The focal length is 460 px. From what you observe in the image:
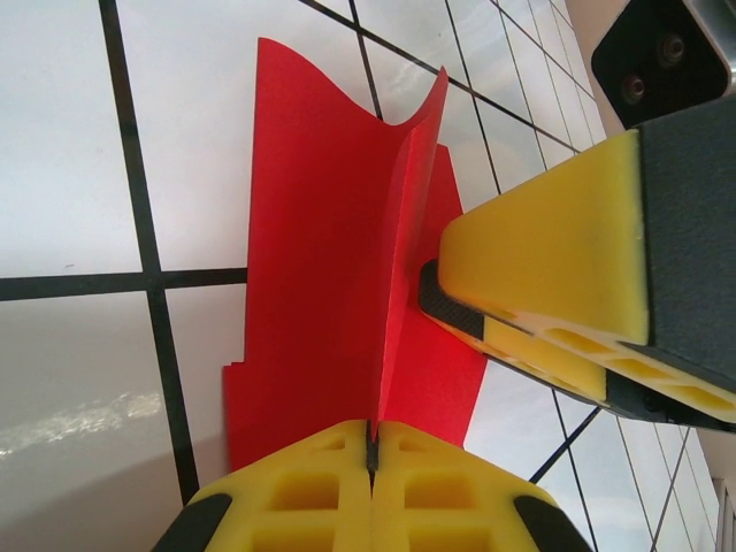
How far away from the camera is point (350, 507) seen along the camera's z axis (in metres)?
0.06

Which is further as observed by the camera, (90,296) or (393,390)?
(393,390)

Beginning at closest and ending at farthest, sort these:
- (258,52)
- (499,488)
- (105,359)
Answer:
(499,488) < (105,359) < (258,52)

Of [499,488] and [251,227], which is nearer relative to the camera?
[499,488]

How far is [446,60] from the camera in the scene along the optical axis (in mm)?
244

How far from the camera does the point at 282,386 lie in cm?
11.2

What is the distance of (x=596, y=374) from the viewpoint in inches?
5.24

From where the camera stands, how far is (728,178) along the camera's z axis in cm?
7.0

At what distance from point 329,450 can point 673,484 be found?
424mm

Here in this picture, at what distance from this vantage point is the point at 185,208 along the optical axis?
0.348 ft

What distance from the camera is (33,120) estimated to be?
0.284ft

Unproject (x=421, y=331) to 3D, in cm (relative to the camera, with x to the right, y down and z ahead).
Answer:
(1.9, 1.8, 15.8)

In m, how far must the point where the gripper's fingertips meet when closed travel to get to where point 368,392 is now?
0.04

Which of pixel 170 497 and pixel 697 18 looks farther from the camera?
pixel 697 18

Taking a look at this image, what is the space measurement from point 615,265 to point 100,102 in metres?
0.11

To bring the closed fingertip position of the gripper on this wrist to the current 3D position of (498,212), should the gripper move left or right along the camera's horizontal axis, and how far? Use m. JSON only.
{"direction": "right", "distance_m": 0.024}

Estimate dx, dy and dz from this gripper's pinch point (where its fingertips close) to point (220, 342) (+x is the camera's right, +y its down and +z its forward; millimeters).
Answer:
(-35, -20, 10)

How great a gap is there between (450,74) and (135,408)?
0.23 metres

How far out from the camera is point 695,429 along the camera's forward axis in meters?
0.52

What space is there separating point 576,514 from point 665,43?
0.21 metres

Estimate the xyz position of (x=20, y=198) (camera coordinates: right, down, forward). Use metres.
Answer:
(-0.063, -0.015, 0.081)

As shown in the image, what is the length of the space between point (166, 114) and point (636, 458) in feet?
1.18

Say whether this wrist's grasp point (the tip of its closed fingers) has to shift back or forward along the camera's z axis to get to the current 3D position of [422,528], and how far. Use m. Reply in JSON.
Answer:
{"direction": "back", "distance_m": 0.037}

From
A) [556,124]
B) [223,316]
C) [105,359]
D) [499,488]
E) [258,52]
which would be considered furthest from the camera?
[556,124]

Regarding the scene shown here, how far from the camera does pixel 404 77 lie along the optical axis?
20.3cm

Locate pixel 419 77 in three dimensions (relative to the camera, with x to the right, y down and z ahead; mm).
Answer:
(25, -95, 215)
